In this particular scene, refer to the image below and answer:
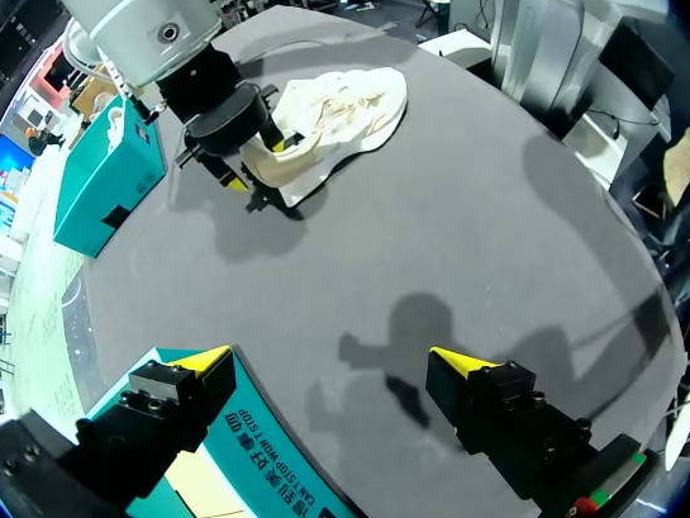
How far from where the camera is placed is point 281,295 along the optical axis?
33.5cm

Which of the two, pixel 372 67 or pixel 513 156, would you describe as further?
pixel 372 67

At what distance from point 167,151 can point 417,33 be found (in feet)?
6.838

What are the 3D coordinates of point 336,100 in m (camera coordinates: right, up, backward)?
(-0.010, 0.192, -0.285)

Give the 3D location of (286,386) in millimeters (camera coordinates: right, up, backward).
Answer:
(-72, -158, -300)

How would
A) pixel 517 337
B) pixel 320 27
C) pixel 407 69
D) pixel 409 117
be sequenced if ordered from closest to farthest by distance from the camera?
1. pixel 517 337
2. pixel 409 117
3. pixel 407 69
4. pixel 320 27

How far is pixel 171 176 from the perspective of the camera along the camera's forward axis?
0.448 m

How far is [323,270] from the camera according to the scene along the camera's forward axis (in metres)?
0.335

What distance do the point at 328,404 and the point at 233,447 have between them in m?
0.129

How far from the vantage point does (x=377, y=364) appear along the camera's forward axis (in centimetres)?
29.1

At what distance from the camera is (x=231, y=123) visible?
0.177 m

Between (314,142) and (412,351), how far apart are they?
0.271m

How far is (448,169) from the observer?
13.50 inches

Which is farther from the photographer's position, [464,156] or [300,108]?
[464,156]

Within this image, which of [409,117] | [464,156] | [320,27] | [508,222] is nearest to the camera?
[508,222]

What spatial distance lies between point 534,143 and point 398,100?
23.8cm

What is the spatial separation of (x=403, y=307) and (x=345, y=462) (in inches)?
8.27

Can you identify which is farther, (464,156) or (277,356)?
(464,156)

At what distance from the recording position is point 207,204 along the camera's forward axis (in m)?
0.404

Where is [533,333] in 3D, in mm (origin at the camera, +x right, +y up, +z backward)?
(233, -93, -262)

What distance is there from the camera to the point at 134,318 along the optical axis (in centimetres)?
37.1

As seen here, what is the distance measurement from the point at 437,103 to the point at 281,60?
1.296ft

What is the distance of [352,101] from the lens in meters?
0.295
